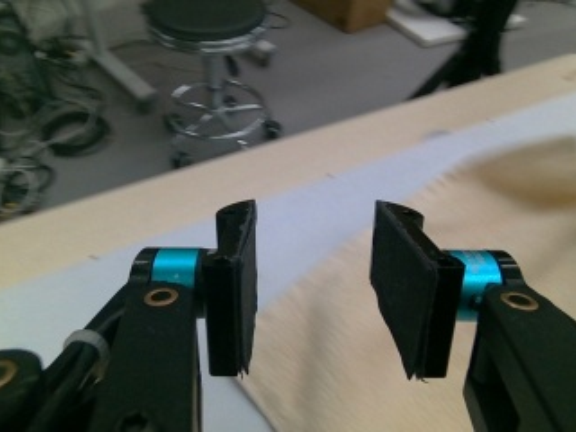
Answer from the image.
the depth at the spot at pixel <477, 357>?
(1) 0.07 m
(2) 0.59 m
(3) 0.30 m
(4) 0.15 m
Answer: (1) 0.07 m
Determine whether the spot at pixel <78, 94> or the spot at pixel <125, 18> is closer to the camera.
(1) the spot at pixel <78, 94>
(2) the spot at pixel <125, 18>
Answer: (1) the spot at pixel <78, 94>
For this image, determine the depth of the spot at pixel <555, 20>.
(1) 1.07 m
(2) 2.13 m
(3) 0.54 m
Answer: (2) 2.13 m
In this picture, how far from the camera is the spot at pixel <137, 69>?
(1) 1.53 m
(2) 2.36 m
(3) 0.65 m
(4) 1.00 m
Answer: (1) 1.53 m
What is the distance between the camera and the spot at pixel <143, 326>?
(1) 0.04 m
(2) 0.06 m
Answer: (2) 0.06 m
